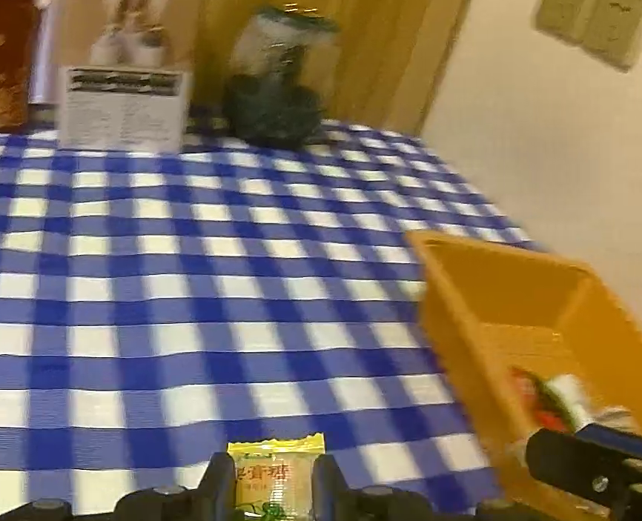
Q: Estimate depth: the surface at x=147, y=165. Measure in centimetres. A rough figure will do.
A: Approximately 53 centimetres.
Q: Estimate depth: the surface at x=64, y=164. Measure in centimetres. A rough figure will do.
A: Approximately 50 centimetres.
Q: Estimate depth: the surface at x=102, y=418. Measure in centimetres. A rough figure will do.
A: Approximately 28 centimetres.
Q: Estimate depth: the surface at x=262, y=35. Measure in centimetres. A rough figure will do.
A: Approximately 58 centimetres.
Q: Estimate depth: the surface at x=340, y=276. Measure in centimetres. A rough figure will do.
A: Approximately 47 centimetres.
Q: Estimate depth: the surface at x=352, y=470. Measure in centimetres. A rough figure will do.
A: Approximately 30 centimetres.
